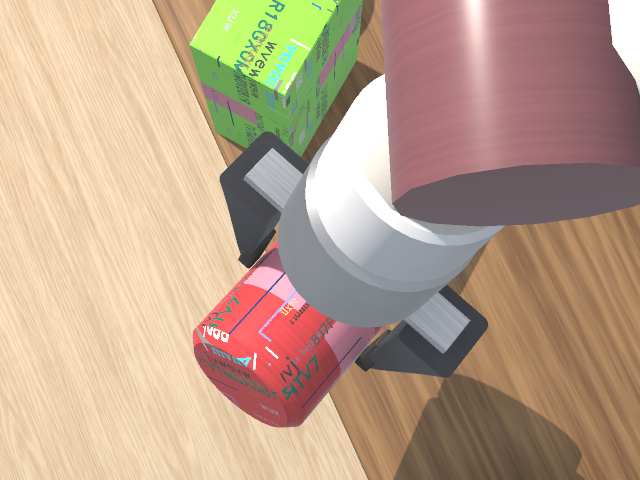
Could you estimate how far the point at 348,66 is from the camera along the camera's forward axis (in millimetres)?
800

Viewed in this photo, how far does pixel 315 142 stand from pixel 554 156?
19.56 inches

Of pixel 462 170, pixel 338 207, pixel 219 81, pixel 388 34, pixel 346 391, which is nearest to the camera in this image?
pixel 462 170

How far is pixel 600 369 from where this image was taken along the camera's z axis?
0.780m

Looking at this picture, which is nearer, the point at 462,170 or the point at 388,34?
the point at 462,170

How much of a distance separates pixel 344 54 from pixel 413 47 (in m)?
0.416

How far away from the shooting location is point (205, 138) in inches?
65.41

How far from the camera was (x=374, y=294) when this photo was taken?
47.1 centimetres

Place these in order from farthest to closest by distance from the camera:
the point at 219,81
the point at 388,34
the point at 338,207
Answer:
the point at 219,81, the point at 338,207, the point at 388,34

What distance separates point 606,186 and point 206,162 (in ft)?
4.371

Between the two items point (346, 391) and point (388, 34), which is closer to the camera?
point (388, 34)

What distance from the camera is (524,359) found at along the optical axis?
0.781 metres

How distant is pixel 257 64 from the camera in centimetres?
64.0

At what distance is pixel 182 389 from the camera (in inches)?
62.69

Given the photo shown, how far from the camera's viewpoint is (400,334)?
1.722 feet

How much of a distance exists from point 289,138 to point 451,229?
1.031ft

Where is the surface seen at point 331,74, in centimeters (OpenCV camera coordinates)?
(0.7, -10.8, 74.8)

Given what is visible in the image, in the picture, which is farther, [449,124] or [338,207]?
[338,207]

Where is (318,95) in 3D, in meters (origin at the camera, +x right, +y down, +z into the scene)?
(-0.001, -0.093, 0.742)

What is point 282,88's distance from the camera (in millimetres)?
637

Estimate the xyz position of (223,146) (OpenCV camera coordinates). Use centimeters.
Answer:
(-6.8, -6.6, 80.9)

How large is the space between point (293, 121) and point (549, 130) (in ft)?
1.290

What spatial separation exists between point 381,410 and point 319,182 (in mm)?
349
